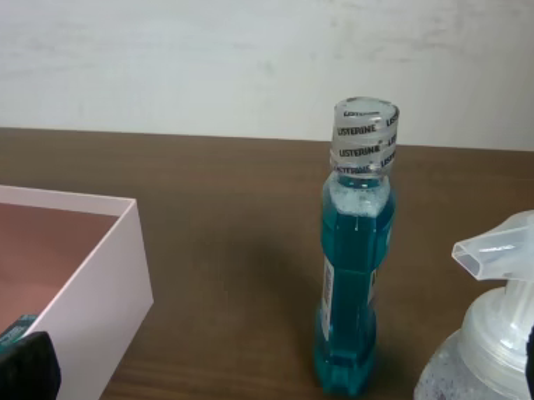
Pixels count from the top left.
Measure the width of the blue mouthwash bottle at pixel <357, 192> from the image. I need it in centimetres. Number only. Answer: 3.2
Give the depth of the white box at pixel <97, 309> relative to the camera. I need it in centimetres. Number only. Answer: 26.3
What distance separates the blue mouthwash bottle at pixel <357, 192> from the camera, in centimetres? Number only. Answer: 21.6
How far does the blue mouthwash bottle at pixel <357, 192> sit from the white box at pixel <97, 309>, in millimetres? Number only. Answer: 164
